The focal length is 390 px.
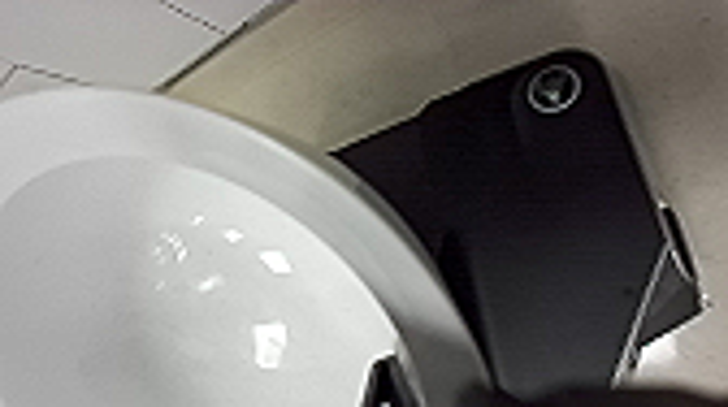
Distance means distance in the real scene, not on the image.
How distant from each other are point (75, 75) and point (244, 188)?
1.226 meters

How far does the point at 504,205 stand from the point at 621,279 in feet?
0.441

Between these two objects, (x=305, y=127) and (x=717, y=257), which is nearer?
(x=717, y=257)

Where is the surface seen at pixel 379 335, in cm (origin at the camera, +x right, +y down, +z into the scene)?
(0.7, 5.5, 16.4)

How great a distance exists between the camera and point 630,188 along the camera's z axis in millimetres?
388

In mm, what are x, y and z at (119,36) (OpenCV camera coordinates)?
(-609, -418, 976)

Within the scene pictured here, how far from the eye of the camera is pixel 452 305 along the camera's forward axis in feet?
0.445

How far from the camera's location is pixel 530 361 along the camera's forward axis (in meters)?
0.411

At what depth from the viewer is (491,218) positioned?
0.458 m

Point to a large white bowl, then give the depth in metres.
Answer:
(184, 283), 0.176 metres

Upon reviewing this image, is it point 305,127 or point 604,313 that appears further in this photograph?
point 305,127

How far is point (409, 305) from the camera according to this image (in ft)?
0.443

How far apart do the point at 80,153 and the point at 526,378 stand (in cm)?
43.3

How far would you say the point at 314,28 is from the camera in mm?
1027

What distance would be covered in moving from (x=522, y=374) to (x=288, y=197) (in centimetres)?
38.6

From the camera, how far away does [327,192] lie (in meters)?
0.129

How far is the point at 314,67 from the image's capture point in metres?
1.021

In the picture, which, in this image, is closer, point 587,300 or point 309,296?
point 309,296
